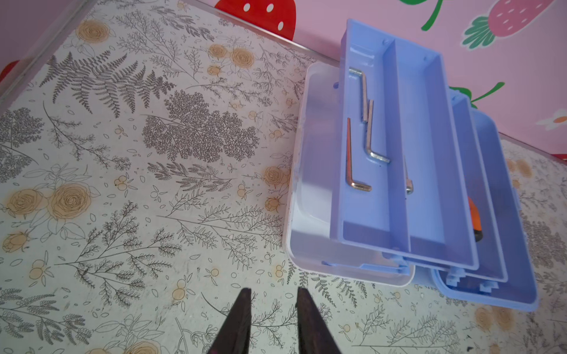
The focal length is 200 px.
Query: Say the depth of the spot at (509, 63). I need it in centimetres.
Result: Maybe 34.9 centimetres.
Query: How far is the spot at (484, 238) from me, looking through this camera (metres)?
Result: I'd estimate 0.223 metres.
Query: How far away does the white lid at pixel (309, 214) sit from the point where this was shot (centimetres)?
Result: The white lid at pixel (309, 214) sits about 27.8 centimetres away.
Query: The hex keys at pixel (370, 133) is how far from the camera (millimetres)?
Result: 197 millimetres.
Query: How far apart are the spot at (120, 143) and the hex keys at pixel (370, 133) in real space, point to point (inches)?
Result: About 11.8 inches, straight-line.
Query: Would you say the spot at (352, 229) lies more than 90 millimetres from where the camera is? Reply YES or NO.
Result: YES
